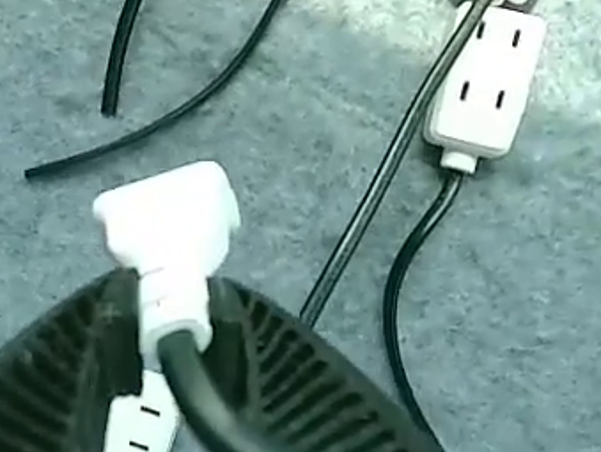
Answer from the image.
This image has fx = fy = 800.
How much deeper does the spot at column 20, row 16 sit in the image than the spot at column 353, row 396?
about 178mm
Is the separation between the spot at column 410, row 257 and the camera under 100mm? Reply YES or NO.
NO
depth of the spot at column 48, row 162
about 280mm
Give me the direct distance from the spot at column 573, row 101 to the spot at column 289, row 401.
about 223mm
What's the depth of the spot at column 460, row 351 in this frame?
about 289mm
Let me know the depth of the spot at column 289, row 401.
about 100mm
If I'm looking through this camera, how far away is the spot at column 573, row 101?
about 290mm
How long would a straight line from the spot at column 48, row 162 to the spot at column 460, row 351 be?
about 159mm
